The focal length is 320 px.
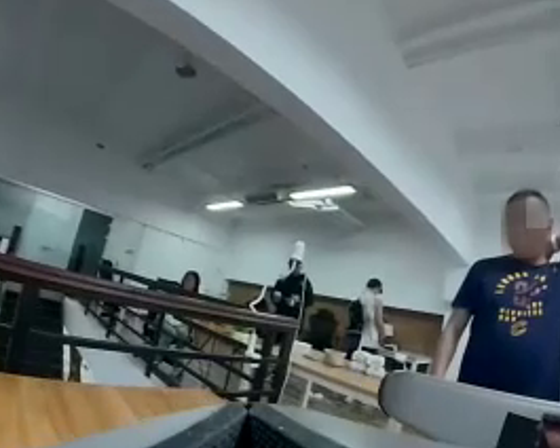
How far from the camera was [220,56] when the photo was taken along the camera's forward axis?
4.684 ft

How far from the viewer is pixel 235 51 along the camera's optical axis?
139.3 cm

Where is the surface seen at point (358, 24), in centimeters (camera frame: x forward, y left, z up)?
(221.9, -61.4, 151.4)

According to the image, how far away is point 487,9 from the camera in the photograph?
6.899 feet

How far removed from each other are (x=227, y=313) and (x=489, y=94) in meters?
3.241

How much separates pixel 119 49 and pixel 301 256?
3186 millimetres

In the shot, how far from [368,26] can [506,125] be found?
80.49 inches

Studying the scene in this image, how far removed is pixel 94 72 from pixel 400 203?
12.922ft

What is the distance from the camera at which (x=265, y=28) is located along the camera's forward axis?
1530mm

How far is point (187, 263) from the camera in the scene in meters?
6.165

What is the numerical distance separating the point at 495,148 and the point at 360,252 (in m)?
2.669

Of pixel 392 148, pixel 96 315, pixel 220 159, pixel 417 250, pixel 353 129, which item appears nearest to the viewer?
pixel 353 129

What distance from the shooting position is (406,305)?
4.627 m

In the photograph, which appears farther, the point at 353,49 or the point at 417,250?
the point at 417,250

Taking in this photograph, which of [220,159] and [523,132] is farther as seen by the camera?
[220,159]

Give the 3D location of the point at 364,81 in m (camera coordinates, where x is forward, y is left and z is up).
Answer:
(2.243, -0.630, 1.047)

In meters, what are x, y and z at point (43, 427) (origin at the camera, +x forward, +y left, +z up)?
(0.378, 0.386, -0.337)

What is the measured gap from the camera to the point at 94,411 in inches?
19.98

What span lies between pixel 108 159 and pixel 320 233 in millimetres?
4236

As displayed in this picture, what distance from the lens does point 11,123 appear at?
4.271m

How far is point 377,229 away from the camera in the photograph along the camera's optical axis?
5344 millimetres

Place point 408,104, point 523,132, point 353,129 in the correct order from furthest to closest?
point 523,132 → point 408,104 → point 353,129
